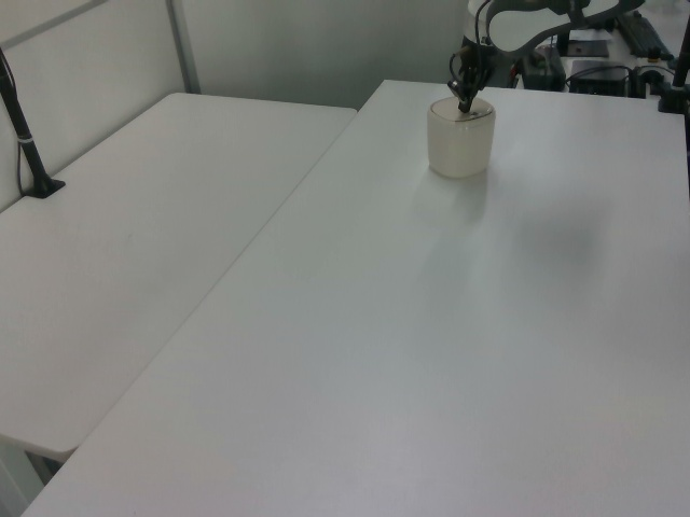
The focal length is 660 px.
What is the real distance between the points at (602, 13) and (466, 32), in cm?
29.6
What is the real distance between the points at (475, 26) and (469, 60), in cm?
7.7
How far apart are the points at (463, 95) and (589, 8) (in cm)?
36.1
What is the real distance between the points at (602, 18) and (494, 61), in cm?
29.3
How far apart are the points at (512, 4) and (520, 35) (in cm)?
4.8
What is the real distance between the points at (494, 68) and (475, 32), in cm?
14.9
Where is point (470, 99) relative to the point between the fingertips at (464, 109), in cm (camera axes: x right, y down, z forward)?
0.7, -1.2, -3.4
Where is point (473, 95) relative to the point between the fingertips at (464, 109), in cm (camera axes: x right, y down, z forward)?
1.3, -2.0, -3.8
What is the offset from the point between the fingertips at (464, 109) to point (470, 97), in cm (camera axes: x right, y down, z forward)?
0.5, -1.4, -4.5
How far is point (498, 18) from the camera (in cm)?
105.8
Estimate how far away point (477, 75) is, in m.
1.285
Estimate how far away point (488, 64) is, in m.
1.251
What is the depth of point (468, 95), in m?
1.332
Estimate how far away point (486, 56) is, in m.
1.236
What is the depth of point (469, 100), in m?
1.350
